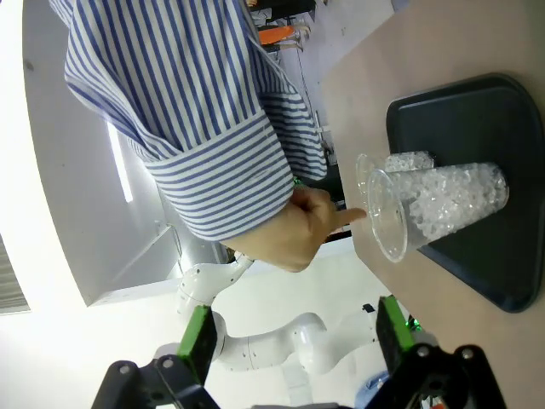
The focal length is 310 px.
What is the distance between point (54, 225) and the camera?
55.28 inches

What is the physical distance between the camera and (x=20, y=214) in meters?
1.354

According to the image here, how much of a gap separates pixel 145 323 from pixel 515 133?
170.6 cm

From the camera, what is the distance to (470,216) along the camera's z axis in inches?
10.11

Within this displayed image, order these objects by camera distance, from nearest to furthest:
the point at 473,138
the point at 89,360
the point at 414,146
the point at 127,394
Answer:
1. the point at 127,394
2. the point at 473,138
3. the point at 414,146
4. the point at 89,360

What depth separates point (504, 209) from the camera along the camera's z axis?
30.1cm

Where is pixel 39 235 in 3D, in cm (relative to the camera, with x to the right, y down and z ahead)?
(-125.6, 11.7, 139.0)

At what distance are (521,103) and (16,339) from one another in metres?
2.536

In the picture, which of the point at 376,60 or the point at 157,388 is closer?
the point at 157,388

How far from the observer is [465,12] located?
0.246 metres

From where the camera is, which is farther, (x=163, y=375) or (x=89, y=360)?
(x=89, y=360)

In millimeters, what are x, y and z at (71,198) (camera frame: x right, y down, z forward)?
(-1163, -97, 1599)

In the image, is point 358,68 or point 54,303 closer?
point 358,68

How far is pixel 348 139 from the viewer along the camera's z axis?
99.9cm

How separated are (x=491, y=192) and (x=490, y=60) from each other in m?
0.147

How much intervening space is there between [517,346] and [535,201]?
0.681 ft

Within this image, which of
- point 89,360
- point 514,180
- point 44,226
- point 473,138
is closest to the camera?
point 514,180

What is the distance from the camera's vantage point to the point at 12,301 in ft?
5.051

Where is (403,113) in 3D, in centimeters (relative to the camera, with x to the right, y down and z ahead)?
(24.9, -18.5, 51.3)

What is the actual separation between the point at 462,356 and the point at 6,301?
243.4 cm

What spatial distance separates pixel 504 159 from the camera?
0.280m

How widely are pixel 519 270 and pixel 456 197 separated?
6.29 inches

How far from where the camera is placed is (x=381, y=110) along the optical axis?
0.656 meters
